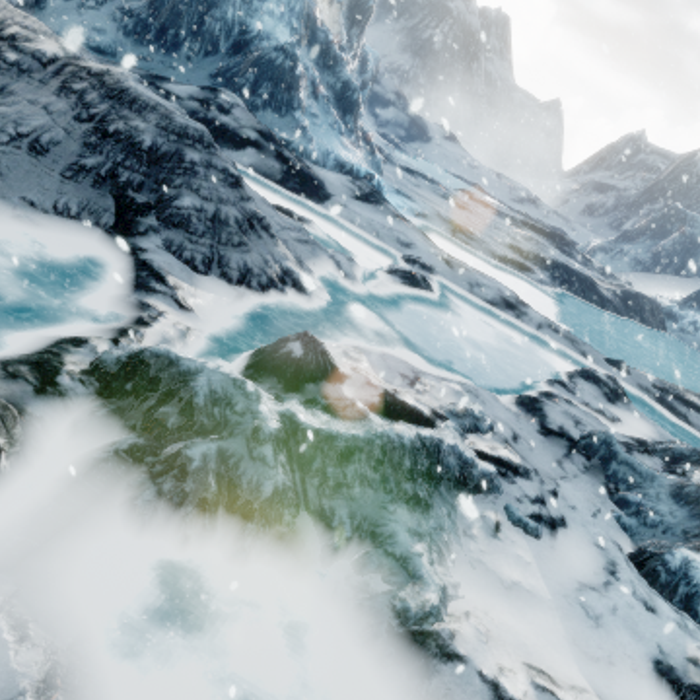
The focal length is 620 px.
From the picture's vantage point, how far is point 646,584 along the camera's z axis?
687 centimetres

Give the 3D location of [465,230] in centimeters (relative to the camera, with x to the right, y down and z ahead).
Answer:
(480, -495, 2475)

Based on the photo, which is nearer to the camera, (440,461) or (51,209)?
(440,461)

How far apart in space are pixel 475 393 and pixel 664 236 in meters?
45.5

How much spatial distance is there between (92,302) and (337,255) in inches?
247

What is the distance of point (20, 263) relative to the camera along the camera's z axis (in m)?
7.04

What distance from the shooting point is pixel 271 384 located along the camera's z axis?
21.9 ft

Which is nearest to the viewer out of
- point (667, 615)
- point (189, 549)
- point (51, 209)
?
point (189, 549)

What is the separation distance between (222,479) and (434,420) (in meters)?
3.05

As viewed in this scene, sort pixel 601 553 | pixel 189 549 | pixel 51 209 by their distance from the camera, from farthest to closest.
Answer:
pixel 51 209 → pixel 601 553 → pixel 189 549

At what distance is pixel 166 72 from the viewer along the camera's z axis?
20.3 meters

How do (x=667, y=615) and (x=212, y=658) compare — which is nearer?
(x=212, y=658)

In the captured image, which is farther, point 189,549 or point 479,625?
point 479,625

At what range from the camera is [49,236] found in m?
7.70

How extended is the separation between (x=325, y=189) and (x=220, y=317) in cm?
992

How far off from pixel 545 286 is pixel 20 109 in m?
19.7

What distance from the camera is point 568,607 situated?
5904mm

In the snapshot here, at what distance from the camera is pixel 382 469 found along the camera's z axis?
5919 millimetres

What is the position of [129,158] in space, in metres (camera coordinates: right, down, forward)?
(-3.06, -2.74, 8.96)

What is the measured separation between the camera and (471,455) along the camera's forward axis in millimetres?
6986

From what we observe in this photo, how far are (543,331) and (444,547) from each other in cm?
1140

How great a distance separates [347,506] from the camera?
5.52m

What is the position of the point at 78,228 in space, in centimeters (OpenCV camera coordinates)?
(-333, -156, 809)
